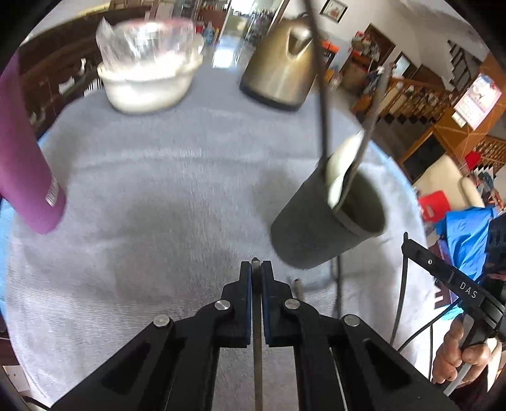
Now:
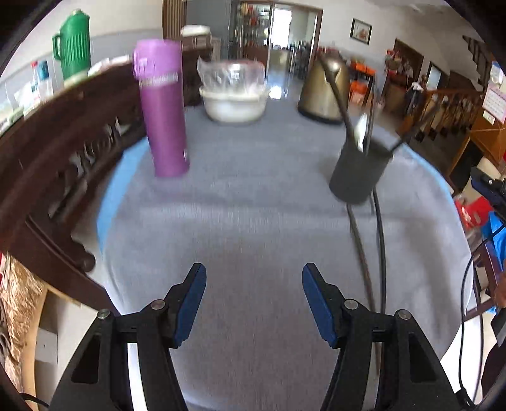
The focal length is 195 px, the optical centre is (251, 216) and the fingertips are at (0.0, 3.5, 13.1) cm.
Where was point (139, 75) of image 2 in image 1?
out of view
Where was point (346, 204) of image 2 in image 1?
[292, 268]
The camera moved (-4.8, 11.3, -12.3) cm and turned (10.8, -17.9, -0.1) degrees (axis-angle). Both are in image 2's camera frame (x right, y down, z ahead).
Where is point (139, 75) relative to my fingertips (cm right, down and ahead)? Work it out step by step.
Same point in image 1: out of view, so can't triangulate
Depth ≈ 16.4 cm
Right of the camera ≈ -14.0 cm
Down from the camera ≈ -17.7 cm
Offset = (right, down, depth) - fingertips = (-14.0, -17.7, 16.4) - (0.0, 3.5, 13.1) = (-14.0, -21.2, 3.3) cm
Between the fingers? no
